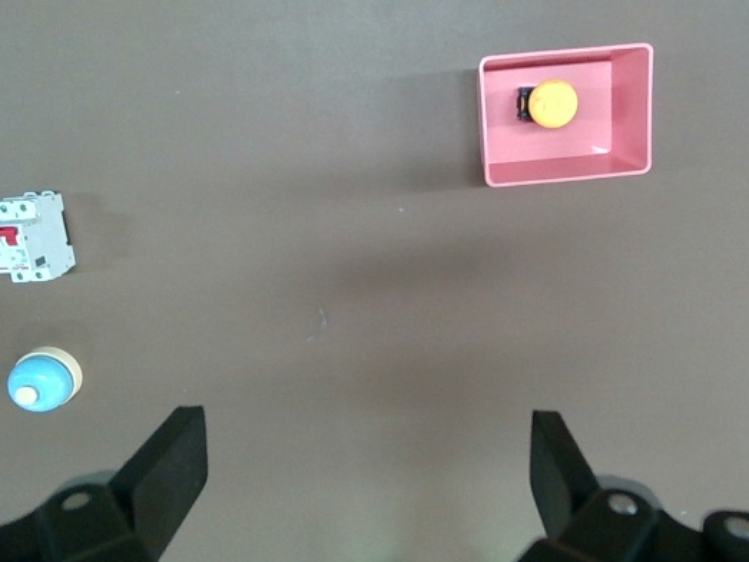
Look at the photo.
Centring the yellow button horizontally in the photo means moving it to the left.
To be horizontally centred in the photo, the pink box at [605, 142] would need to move left.
